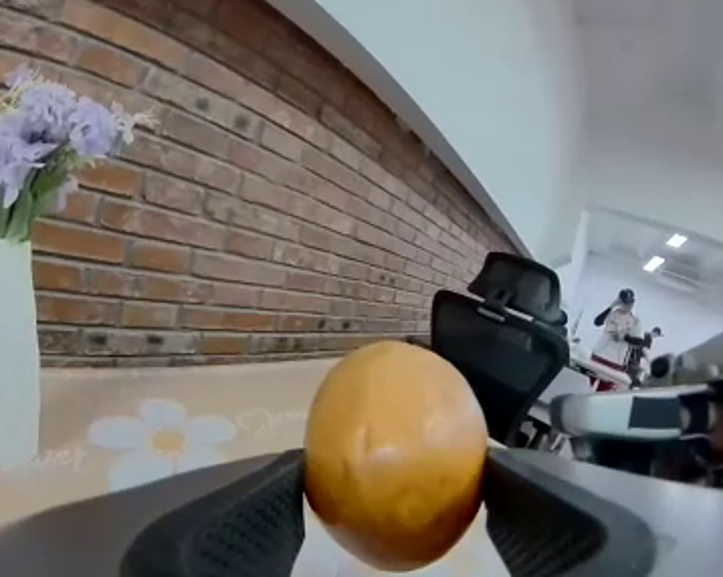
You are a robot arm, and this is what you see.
quick q: point (398, 33) farther from cam than point (182, 120)?
Options: No | Yes
Yes
Please compare point (249, 73) and point (358, 122) and say which is nearer to the camera.
Options: point (358, 122) | point (249, 73)
point (249, 73)
Between point (475, 452) and point (586, 422), which is further from where the shot was taken?
Options: point (475, 452) | point (586, 422)
point (586, 422)
Tell me how far it is between point (249, 73) and point (475, 452).
Options: 722 millimetres | 405 millimetres | 1285 millimetres | 228 millimetres
722 millimetres
i need the depth for point (336, 305)
Options: 287 millimetres | 937 millimetres | 518 millimetres | 1693 millimetres
937 millimetres
How far apart are point (398, 33) and point (586, 422) in real space, point to point?
Options: 1139 millimetres | 808 millimetres
808 millimetres
